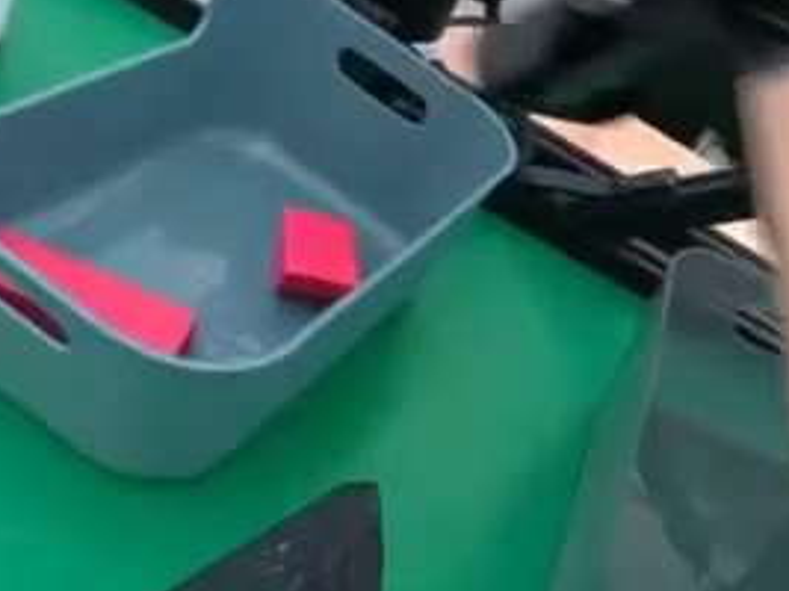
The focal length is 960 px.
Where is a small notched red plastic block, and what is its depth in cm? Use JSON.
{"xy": [320, 264], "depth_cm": 37.0}
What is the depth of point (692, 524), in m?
0.398
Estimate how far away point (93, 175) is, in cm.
36.3
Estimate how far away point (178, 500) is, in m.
0.308
